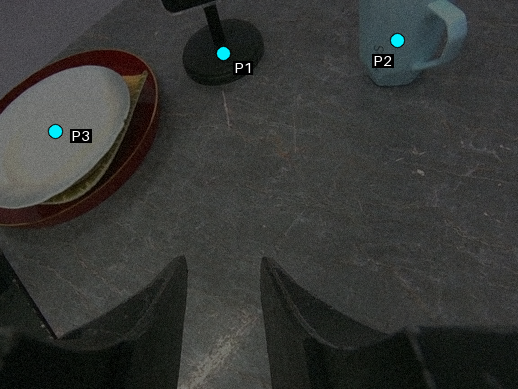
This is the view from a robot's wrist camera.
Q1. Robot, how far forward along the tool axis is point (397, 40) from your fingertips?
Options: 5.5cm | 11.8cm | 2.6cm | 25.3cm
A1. 25.3cm

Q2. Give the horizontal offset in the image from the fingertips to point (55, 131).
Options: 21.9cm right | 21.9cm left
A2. 21.9cm left

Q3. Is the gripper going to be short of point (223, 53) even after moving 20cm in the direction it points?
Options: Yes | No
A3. Yes

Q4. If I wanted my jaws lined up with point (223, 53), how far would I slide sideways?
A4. 0.2cm left

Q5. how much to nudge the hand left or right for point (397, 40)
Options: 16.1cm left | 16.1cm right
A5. 16.1cm right

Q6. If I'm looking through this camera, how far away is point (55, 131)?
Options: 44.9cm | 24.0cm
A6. 44.9cm

